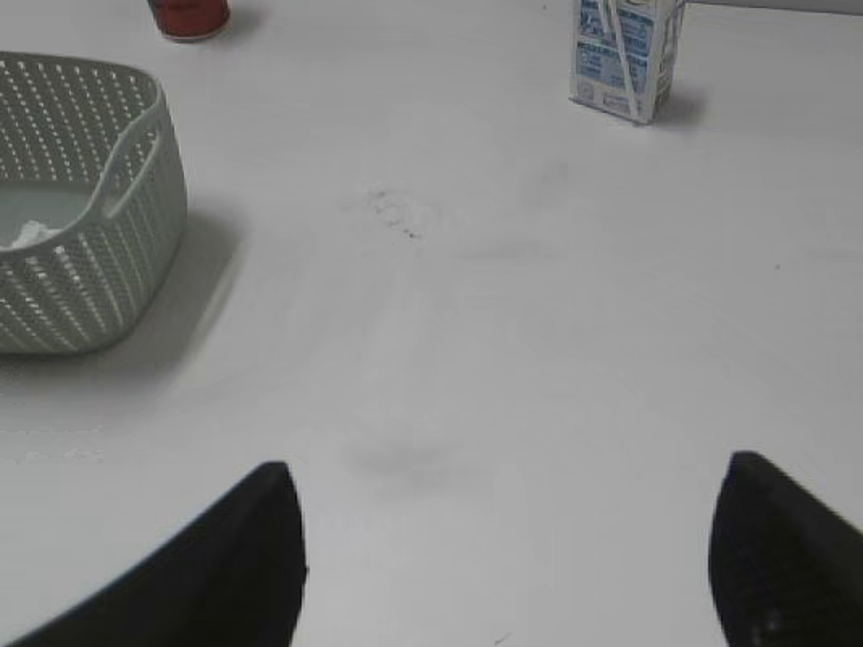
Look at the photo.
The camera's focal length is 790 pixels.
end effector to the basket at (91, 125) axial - 37.8 centimetres
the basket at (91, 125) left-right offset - 23.4 centimetres left
